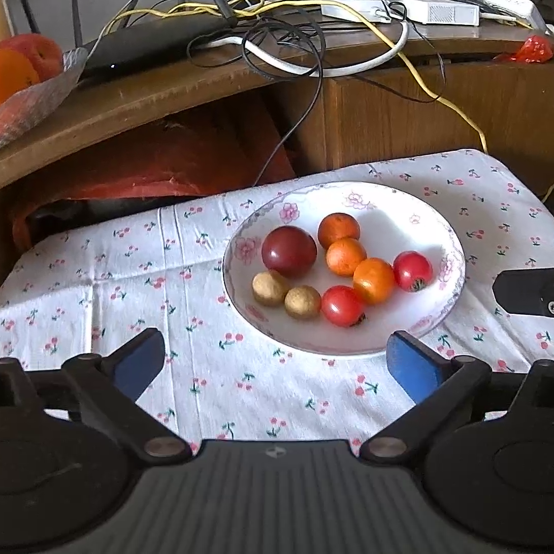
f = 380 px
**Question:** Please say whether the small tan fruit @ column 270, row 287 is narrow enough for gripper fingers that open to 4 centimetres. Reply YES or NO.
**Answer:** YES

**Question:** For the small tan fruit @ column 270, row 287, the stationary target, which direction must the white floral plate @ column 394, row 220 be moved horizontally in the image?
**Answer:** Left

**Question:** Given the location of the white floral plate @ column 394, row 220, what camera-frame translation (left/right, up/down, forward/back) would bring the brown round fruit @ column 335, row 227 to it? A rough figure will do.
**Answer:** Right 6 centimetres / up 1 centimetre / forward 2 centimetres

